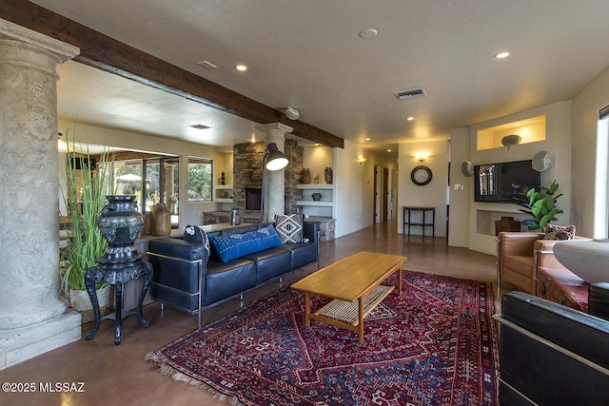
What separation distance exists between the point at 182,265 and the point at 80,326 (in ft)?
2.96

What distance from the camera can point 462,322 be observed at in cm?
262

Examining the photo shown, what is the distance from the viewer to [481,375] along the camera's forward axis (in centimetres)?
187

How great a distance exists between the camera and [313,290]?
7.77 feet

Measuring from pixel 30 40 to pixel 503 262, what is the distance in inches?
196

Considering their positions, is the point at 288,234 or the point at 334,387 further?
the point at 288,234

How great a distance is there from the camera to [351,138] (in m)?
7.30

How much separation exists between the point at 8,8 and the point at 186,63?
1.34 m

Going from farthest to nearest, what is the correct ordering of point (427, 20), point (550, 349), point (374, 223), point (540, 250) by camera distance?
point (374, 223)
point (540, 250)
point (427, 20)
point (550, 349)

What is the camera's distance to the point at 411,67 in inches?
122

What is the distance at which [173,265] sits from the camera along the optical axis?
2.59 m

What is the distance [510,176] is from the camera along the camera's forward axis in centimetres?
507

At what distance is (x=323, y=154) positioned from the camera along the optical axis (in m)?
8.01

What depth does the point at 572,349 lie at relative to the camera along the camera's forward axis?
1.00 meters

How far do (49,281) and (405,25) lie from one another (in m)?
3.43

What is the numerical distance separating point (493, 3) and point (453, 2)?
11.2 inches

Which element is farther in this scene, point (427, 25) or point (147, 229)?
point (147, 229)

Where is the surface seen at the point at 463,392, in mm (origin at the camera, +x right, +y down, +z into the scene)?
(932, 1107, 1708)

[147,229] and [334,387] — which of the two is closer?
[334,387]

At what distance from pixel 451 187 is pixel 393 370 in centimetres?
547

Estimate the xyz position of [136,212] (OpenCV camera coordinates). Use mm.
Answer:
(-1398, 79, 2432)

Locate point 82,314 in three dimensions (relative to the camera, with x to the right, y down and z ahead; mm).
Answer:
(-2008, 1006, 2641)

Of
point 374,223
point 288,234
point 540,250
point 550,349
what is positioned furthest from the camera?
point 374,223
